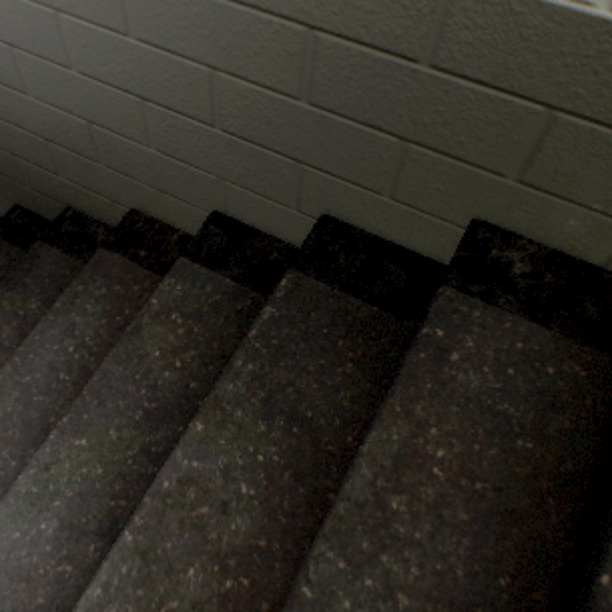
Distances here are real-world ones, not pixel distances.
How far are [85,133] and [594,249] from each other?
1.25m

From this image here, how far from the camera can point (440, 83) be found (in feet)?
3.52

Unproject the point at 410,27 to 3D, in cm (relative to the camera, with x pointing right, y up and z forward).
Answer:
(15, 43, 101)

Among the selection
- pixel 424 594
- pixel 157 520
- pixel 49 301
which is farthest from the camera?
pixel 49 301

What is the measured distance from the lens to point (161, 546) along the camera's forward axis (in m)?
1.10

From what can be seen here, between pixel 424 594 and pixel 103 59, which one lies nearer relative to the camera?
pixel 424 594

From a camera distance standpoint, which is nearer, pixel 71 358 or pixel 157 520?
pixel 157 520

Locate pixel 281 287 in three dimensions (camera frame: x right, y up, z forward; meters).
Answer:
(-0.06, 0.04, 1.38)

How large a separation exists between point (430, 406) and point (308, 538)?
0.32 meters

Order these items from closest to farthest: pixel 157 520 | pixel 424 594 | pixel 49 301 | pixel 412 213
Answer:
1. pixel 424 594
2. pixel 157 520
3. pixel 412 213
4. pixel 49 301

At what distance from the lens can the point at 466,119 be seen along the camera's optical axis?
1109 mm

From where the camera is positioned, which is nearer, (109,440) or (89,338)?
(109,440)

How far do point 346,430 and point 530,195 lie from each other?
0.53 m

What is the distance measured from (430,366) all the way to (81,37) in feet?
3.35

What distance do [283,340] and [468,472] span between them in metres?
0.44

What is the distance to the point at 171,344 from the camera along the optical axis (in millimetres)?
1480

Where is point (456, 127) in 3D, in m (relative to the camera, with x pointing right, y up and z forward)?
(0.25, 0.30, 1.13)

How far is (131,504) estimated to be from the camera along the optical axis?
130cm

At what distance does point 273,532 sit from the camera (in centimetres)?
113

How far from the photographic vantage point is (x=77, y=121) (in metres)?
1.64

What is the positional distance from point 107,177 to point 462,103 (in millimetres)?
1101

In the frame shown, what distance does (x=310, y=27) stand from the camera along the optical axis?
1089 mm

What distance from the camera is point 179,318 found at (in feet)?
4.97
